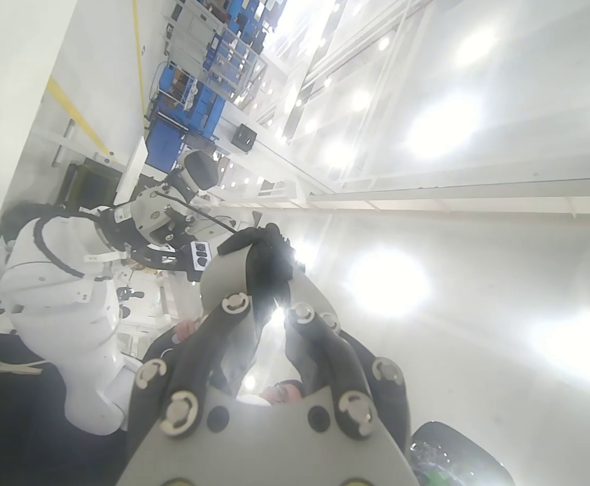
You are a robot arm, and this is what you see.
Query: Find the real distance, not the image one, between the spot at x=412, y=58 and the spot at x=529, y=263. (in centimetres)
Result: Roughly 367.7 centimetres in a straight line.
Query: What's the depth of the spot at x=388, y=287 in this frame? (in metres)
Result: That's 3.428 metres.
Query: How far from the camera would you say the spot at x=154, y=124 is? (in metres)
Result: About 4.862 metres.
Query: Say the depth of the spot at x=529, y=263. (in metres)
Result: Depth: 2.428 metres.
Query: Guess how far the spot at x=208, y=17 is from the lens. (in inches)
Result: The depth is 165.1 inches.
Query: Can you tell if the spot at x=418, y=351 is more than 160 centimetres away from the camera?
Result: yes
